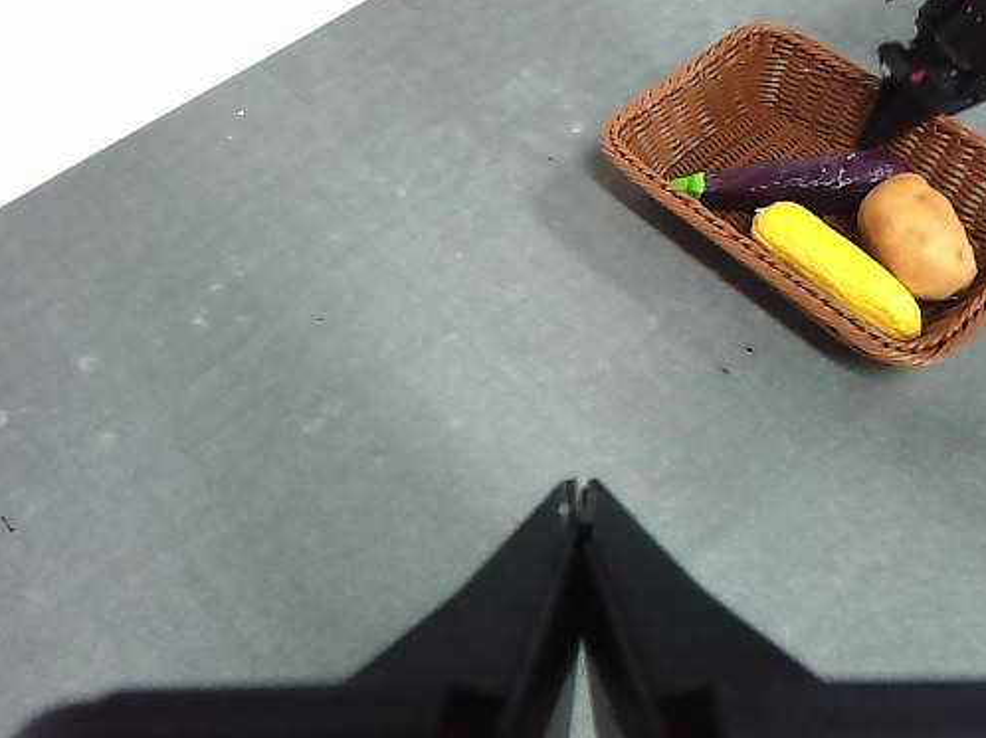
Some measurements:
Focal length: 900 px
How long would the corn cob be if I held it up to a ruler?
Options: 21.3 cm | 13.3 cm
13.3 cm
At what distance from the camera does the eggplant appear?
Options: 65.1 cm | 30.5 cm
65.1 cm
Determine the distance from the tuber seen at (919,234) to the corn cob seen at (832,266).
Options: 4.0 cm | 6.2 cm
6.2 cm
